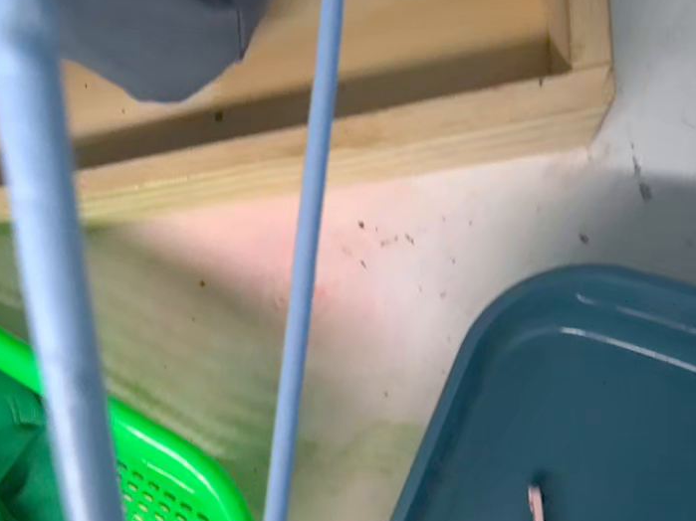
Q: Distance of the surface at [410, 306] from the lens?
(1) 224 mm (2) 380 mm
A: 2
Q: Give the depth of the surface at [589, 281] relative to the camera.
(1) 309 mm (2) 155 mm (3) 77 mm (4) 618 mm
A: 1
Q: Give the depth of the surface at [661, 195] relative to the camera.
(1) 696 mm (2) 379 mm
A: 2
Q: I'd like to know the distance between the surface at [675, 195] and the surface at [589, 281].
(1) 10 mm (2) 21 mm (3) 95 mm (4) 44 mm
A: 3
Q: Less than 220 mm from the camera: is that where the surface at [33, 415] is?
(1) No (2) Yes
A: 1
Q: Tell me how far it is between the surface at [661, 195] and the surface at [410, 306].
(1) 429 mm (2) 229 mm (3) 122 mm (4) 802 mm
A: 3
Q: How much distance separates the camera from the surface at [322, 425]?
(1) 234 mm (2) 592 mm (3) 941 mm (4) 372 mm
A: 4
Q: What's the distance between the surface at [33, 415] and the surface at [503, 158]?
(1) 192 mm (2) 674 mm (3) 292 mm (4) 443 mm
A: 3
